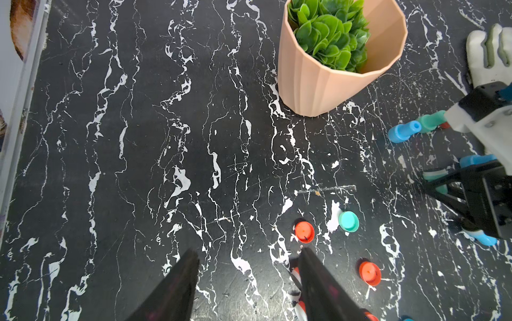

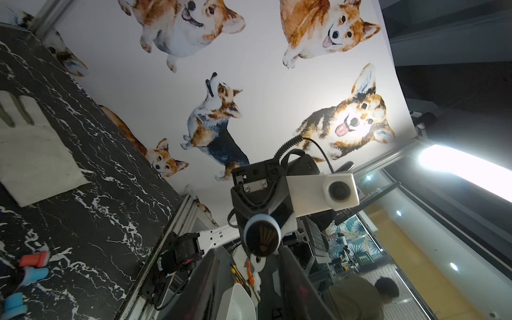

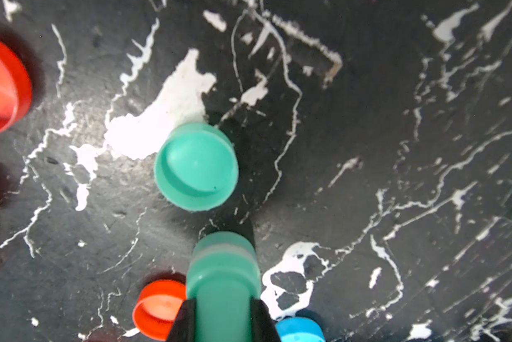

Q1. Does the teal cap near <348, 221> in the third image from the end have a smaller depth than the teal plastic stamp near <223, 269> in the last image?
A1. No

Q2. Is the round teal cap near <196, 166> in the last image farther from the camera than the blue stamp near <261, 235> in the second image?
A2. No

